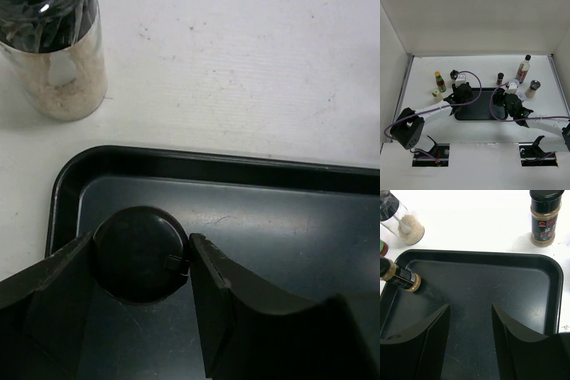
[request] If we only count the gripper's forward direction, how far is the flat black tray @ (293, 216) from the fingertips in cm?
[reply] approx. 7.5 centimetres
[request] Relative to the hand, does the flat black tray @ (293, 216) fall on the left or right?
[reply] right
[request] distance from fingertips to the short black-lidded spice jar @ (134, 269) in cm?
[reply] approx. 1.6 centimetres
